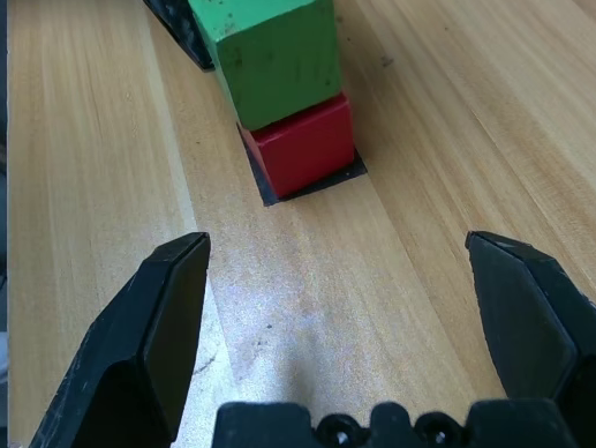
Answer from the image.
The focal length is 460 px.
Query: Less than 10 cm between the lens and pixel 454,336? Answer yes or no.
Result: no
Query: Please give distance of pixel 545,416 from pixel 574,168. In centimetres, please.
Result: approx. 16 cm
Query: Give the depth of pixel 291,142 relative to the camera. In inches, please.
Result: approx. 7 in
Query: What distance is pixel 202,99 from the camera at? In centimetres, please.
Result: approx. 24 cm
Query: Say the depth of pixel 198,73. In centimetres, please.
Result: approx. 25 cm
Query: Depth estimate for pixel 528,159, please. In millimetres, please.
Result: approx. 197 mm
